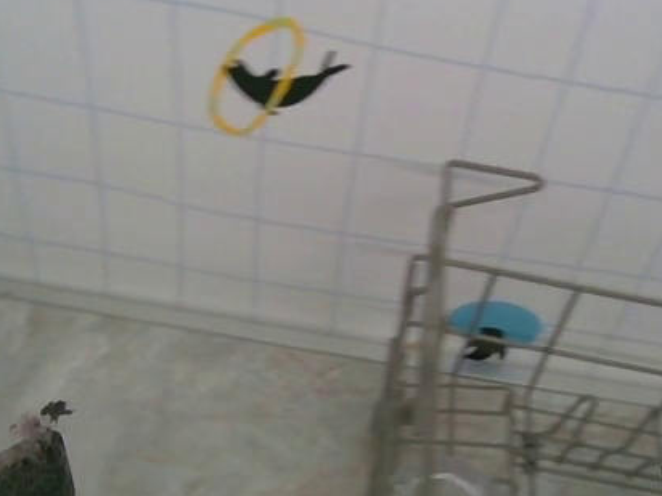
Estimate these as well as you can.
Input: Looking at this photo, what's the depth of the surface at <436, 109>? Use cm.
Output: 47.6
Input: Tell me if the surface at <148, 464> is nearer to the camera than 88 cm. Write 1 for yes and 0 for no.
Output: 1
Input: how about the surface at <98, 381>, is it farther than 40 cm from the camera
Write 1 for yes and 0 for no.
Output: 1
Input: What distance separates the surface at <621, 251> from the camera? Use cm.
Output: 52.9
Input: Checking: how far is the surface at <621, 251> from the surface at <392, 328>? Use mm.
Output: 223
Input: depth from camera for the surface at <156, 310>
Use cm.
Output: 61.7
